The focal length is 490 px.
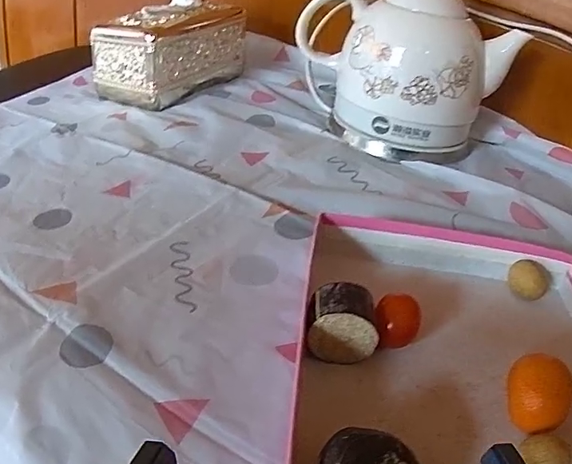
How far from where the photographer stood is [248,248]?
32.4 centimetres

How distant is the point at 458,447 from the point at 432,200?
234mm

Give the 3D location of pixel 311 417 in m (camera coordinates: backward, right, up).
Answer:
(-0.213, 0.011, -0.084)

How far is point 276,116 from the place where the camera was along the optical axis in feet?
1.688

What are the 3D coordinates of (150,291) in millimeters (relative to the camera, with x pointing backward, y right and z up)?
(-282, -80, -33)

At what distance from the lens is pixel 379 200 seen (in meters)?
0.384

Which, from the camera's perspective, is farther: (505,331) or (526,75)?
(526,75)

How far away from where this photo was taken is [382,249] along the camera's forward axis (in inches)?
12.41

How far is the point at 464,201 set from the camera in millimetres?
397

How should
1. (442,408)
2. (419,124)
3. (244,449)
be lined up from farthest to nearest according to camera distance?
(419,124) > (442,408) > (244,449)

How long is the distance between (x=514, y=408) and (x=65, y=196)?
1.141ft

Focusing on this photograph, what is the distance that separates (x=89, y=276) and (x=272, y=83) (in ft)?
1.288

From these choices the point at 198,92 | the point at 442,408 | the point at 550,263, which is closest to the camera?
the point at 442,408

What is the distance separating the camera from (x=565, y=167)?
477mm

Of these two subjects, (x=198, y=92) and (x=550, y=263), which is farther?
(x=198, y=92)

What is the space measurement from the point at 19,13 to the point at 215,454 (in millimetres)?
1250

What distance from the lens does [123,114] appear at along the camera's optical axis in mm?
513

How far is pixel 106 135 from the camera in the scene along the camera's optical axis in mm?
465

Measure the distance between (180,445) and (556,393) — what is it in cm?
17.4

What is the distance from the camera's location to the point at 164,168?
0.410 metres

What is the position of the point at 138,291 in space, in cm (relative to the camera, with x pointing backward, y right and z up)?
(-28.0, -8.7, -3.3)

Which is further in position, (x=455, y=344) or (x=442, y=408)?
(x=455, y=344)

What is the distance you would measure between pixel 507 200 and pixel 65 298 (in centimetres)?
34.6
